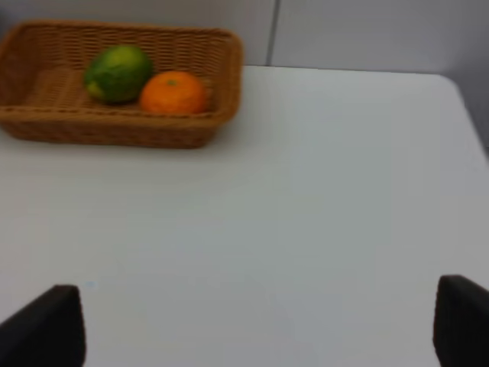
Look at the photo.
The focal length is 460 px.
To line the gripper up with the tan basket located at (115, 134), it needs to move 0.147 m left.
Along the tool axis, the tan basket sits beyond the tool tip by 0.405 m.
